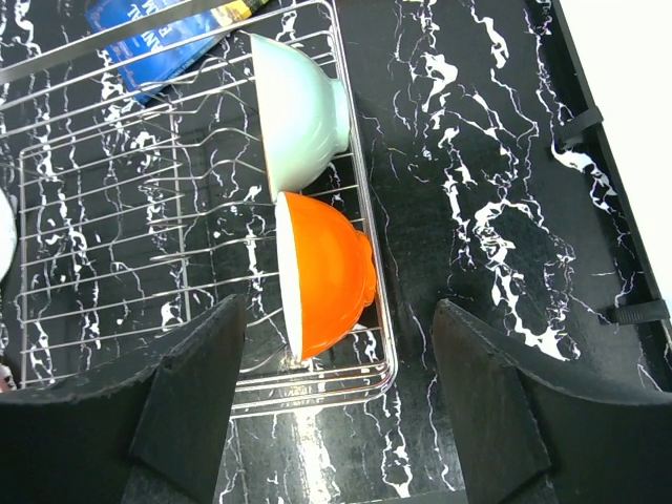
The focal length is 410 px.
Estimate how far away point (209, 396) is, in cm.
11.0
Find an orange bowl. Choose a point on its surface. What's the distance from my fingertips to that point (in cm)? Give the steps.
Where the fingertips would meet: pixel (335, 310), depth ≈ 14.9 cm
Orange bowl: pixel (326, 265), depth ≈ 24.6 cm
Ahead = object depth − fingertip depth = 24.6 − 14.9 = 9.7 cm
Right of the fingertips ≈ -0.7 cm
Down from the fingertips ≈ -1.4 cm
Distance = √(ahead² + right² + down²) = √(9.7² + (-0.7)² + (-1.4)²) = 9.8 cm
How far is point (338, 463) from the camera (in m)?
0.34
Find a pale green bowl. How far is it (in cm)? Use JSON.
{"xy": [305, 116], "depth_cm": 27.1}
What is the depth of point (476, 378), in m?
0.10
